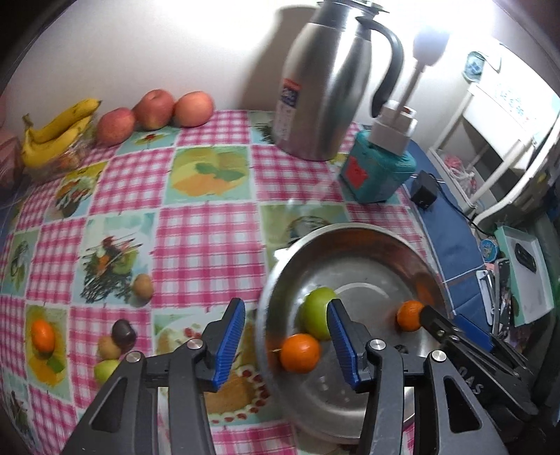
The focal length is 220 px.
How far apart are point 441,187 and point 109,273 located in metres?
0.61

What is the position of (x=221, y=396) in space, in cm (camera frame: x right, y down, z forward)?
(-5.6, 13.4, 15.3)

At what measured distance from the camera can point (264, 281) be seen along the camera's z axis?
0.21 m

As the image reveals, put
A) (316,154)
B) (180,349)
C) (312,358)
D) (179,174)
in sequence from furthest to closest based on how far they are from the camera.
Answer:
1. (316,154)
2. (179,174)
3. (312,358)
4. (180,349)

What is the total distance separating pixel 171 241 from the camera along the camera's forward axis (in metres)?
0.21

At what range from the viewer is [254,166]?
0.28 meters

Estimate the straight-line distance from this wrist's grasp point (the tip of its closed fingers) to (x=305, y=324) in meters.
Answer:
0.06

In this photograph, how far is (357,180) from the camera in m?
0.27

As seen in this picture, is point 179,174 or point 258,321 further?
point 179,174

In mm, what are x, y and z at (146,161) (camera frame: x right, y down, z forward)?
(-206, -128, 256)

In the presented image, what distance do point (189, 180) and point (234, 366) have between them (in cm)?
22.5

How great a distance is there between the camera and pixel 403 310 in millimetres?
203

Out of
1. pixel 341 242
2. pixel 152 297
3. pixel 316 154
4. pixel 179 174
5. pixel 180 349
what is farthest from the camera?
pixel 316 154

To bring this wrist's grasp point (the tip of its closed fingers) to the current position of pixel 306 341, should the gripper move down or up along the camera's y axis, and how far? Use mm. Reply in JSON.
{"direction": "down", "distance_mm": 43}

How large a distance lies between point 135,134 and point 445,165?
0.73 metres

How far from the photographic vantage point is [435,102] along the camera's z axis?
35.8 centimetres

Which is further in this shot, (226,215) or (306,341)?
(226,215)

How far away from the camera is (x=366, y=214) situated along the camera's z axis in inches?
11.17

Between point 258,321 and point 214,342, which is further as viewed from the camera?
point 258,321

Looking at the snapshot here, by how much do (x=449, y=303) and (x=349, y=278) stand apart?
0.18m

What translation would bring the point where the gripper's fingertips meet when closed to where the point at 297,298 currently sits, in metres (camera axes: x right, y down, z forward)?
(0.014, 0.016, 0.077)

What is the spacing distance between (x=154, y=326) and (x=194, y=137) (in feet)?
0.94

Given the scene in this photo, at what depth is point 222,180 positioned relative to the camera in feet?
0.86

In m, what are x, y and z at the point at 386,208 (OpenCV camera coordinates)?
(0.157, -0.058, 0.300)

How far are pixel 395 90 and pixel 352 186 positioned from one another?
33.0cm

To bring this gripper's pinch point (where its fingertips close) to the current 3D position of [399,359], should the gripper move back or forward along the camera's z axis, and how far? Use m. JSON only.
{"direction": "back", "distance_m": 0.067}

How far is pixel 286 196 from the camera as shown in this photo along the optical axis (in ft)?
0.88
